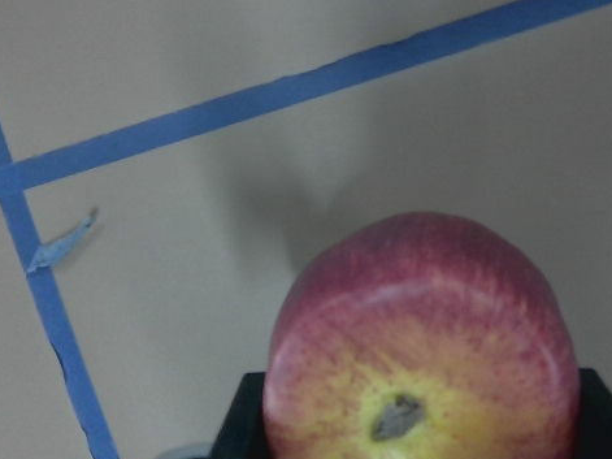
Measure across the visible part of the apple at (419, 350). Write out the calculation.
Real size ~ 6.9 cm
Endpoints: (270, 350), (572, 350)
Size in the image = 572 - 270 = 302 px
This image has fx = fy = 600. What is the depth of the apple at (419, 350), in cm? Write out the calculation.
Depth = focal length * real size / size in the image = 600 * 6.9 / 302 = 13.7 cm
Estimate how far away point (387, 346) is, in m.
0.14
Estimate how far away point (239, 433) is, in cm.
12.2
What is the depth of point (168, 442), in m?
0.22
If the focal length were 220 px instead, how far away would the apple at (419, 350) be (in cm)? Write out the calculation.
Depth = focal length * real size / size in the image = 220 * 6.9 / 302 = 5.0 cm
